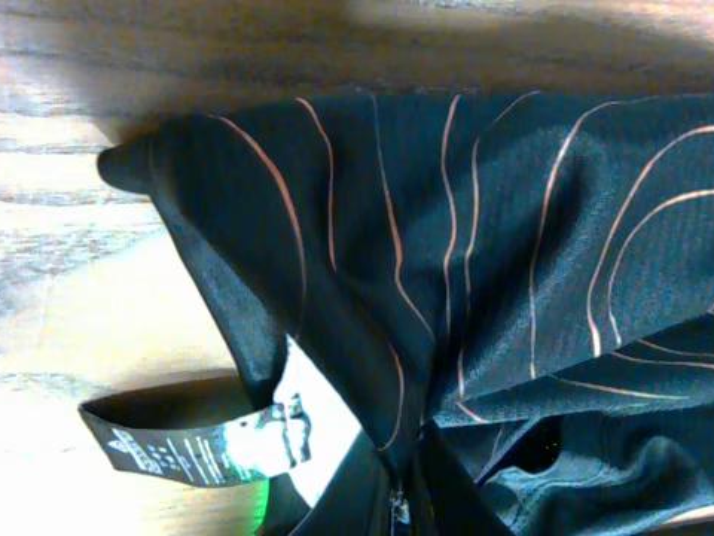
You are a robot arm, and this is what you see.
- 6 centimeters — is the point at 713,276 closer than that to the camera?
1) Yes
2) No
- 2
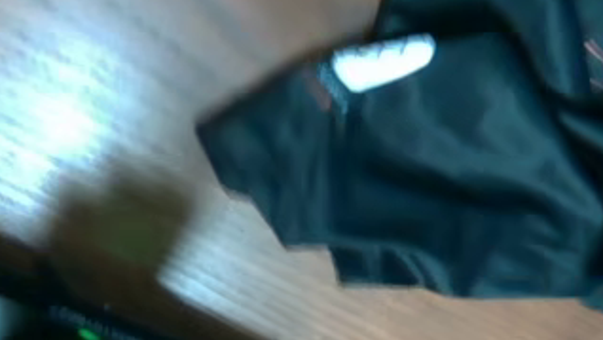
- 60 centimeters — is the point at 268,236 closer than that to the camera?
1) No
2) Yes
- 2
